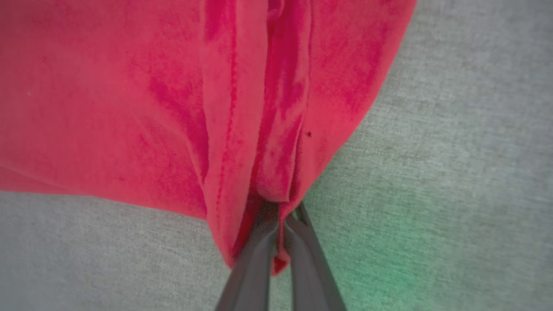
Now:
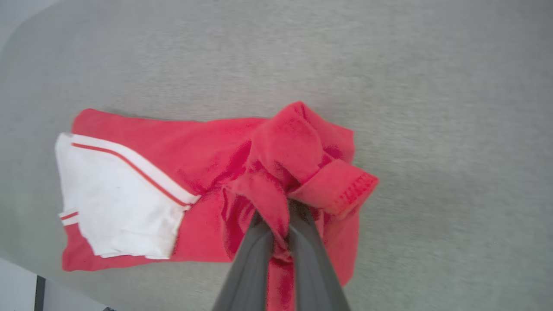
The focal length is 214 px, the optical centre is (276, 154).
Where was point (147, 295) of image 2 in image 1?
out of view
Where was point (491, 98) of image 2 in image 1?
out of view
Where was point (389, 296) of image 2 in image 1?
out of view
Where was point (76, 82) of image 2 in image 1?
out of view
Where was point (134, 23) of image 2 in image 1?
out of view
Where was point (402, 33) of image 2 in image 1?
out of view
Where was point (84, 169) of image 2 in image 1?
out of view
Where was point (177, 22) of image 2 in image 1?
out of view
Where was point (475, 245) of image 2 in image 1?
out of view
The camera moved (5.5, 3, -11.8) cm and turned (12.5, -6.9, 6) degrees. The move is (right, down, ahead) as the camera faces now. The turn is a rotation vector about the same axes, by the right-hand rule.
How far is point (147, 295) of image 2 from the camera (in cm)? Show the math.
Match in image 1: out of view, so can't triangulate
Estimated depth ≈ 23.5 cm
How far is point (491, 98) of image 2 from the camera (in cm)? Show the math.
Match in image 1: out of view, so can't triangulate
Estimated depth ≈ 16.0 cm
